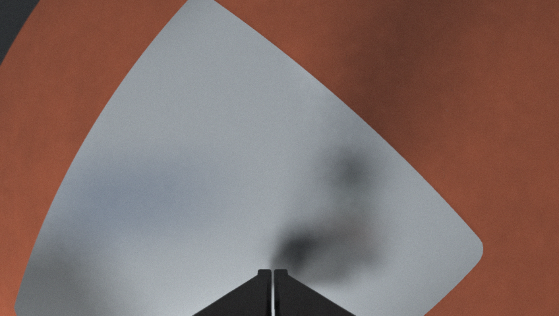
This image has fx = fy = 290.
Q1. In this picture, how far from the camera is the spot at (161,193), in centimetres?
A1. It's about 17.8 centimetres away.

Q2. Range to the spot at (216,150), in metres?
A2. About 0.169 metres.

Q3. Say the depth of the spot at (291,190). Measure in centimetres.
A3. The depth is 15.8 centimetres.

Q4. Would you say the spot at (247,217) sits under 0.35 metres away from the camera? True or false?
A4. True

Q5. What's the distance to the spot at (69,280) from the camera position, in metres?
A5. About 0.202 metres from the camera.

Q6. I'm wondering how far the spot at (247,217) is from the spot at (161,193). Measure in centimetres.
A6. I'd say 6.1 centimetres.

